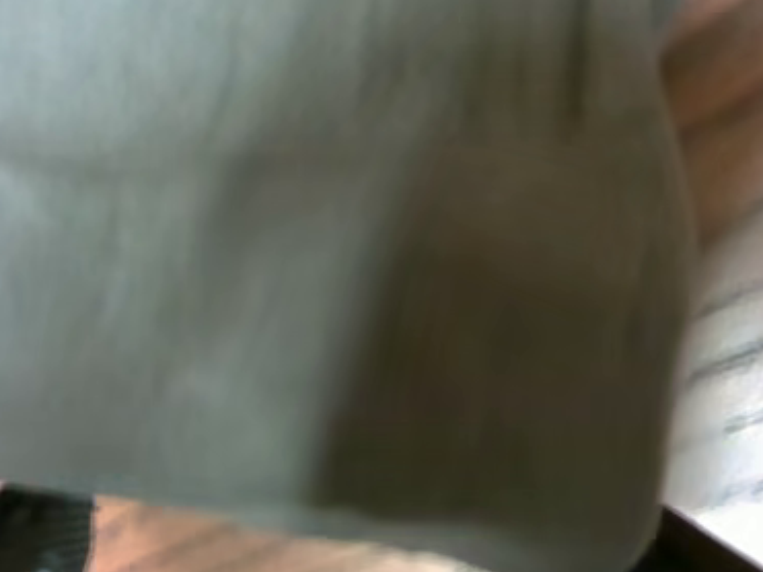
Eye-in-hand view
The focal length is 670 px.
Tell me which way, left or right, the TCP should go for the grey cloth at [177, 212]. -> left
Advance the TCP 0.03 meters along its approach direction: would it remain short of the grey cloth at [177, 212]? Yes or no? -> no
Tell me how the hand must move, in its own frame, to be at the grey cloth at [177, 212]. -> left: 0.020 meters, then up: 0.036 meters, then forward: 0.017 meters
